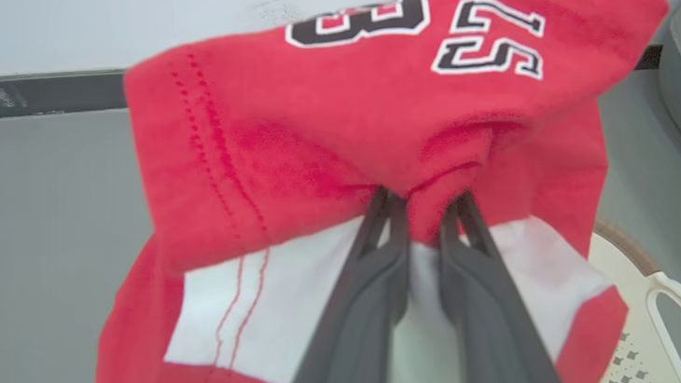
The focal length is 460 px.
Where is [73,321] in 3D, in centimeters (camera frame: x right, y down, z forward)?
(-18.8, 9.1, 38.3)

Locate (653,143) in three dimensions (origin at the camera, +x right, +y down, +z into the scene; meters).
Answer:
(0.383, -0.055, 0.509)

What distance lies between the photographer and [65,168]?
17.43 inches

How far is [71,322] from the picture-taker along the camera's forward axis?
0.383 metres

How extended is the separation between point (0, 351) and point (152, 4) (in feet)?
0.887

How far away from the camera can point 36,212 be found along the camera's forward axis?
0.422m

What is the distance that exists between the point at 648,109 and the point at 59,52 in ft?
2.109

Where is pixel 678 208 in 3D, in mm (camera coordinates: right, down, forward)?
(375, 24, 464)

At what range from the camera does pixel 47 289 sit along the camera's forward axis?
39.4 cm

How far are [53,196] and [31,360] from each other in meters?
0.129

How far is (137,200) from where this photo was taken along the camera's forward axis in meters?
0.433

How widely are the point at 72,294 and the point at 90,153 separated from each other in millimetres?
126

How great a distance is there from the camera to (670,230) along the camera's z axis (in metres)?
0.450

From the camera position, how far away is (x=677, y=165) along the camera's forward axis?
0.494 meters

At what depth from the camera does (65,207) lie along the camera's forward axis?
42.6 cm

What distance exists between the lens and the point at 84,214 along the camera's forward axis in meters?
0.423
